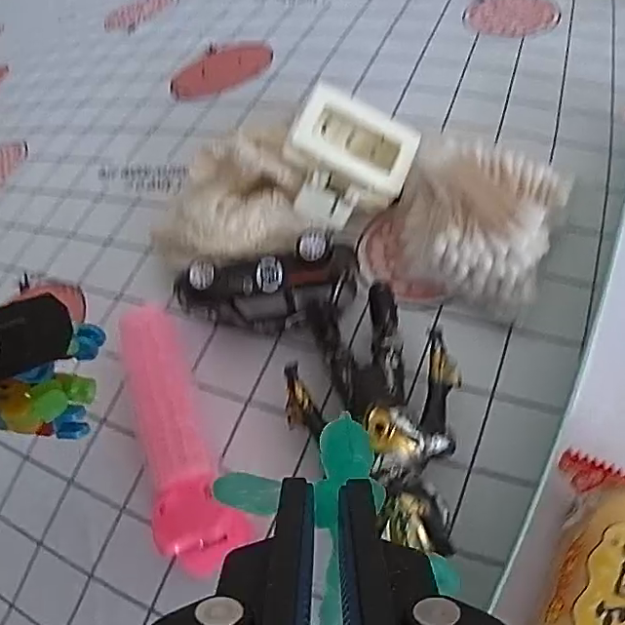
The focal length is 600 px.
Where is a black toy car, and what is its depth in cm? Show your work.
Location: (266, 294)
Edge pixels: (185, 309), (356, 266)
Size in pixels = sqrt((356 - 185)**2 + (309 - 266)**2) = 176 px
True size ~ 6.9 cm
Depth = focal length * true size / size in pixels = 600 * 6.9 / 176 = 23.5 cm
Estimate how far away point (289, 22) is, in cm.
39.5
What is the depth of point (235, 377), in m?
0.240
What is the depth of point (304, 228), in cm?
24.5
